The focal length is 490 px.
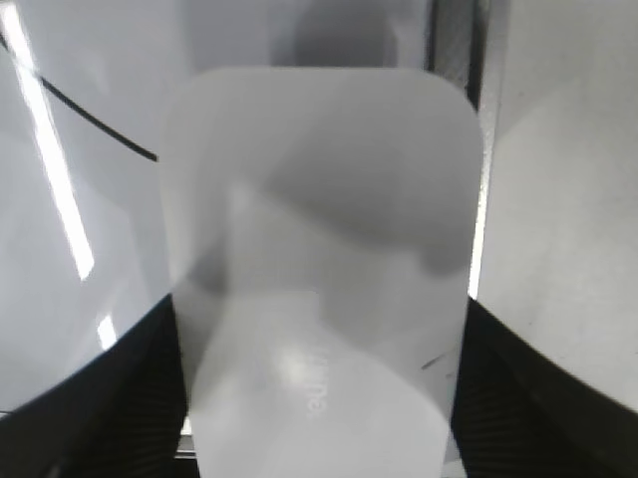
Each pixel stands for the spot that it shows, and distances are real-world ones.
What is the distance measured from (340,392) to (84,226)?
9.9 cm

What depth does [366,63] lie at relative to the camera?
0.125 meters

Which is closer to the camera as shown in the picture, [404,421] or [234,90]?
[234,90]

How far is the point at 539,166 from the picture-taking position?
0.145 meters

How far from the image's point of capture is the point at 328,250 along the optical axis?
0.303 ft

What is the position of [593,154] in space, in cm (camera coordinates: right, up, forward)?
(7.9, 1.9, 14.3)

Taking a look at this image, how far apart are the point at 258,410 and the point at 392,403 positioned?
0.094 ft

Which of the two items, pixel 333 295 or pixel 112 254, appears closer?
pixel 333 295

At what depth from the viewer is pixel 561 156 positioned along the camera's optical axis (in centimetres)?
14.4

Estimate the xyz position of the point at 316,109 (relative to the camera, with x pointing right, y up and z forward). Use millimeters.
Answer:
(-1, 19, 85)

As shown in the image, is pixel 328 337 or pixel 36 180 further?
pixel 36 180

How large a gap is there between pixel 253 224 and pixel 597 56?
0.104m

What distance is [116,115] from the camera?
0.136 metres

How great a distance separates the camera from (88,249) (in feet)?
0.519

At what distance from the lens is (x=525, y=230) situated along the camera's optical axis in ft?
0.511

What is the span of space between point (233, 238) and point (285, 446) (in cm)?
5.1

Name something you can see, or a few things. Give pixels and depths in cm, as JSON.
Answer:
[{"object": "eraser", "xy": [319, 260], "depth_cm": 9.3}]

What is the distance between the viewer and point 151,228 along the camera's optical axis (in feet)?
0.501
